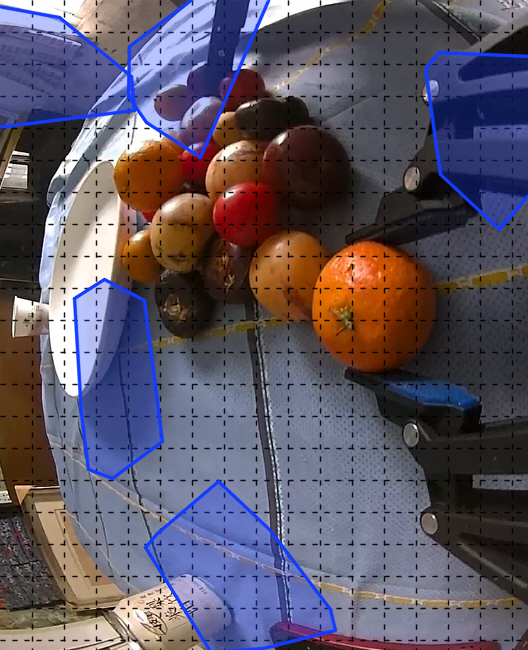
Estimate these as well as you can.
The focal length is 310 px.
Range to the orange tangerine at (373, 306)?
roughly 8.8 cm
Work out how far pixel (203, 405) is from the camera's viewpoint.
roughly 19.1 cm
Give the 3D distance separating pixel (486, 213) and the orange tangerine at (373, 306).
roughly 6.3 cm
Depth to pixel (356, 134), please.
roughly 12.5 cm
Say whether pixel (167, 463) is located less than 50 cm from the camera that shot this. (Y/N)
Y
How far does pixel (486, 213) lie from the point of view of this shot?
roughly 8.8 cm
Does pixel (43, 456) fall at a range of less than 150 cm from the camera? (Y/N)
Y
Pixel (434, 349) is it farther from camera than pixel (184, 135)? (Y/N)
N
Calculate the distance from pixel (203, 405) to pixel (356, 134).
roughly 18.1 cm
